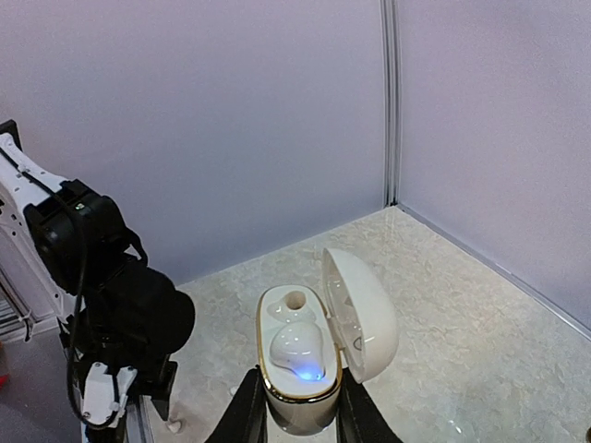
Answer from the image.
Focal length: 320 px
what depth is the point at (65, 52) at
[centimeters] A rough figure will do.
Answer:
About 40 cm.
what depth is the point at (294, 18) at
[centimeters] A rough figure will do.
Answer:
About 56 cm.
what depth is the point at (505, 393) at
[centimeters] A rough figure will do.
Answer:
About 35 cm.
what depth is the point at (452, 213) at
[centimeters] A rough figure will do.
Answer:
About 69 cm.
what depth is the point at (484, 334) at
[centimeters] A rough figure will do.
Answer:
About 45 cm.
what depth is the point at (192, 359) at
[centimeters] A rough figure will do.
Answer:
About 48 cm.
